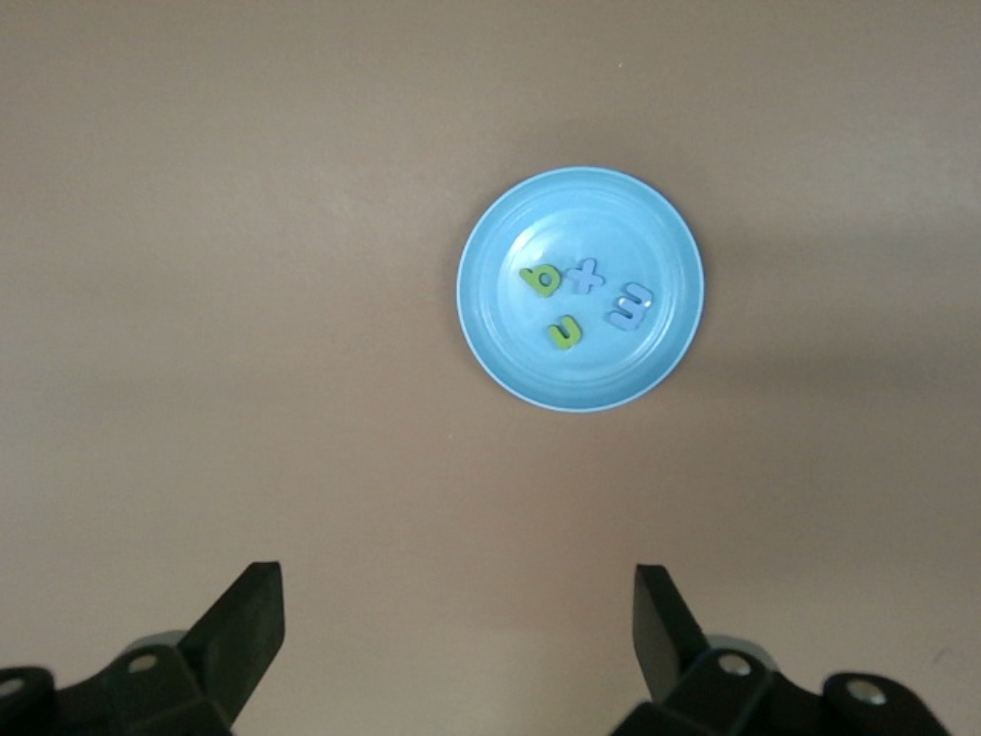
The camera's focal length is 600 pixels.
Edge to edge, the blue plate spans 20 centimetres.
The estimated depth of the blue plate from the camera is 50 centimetres.
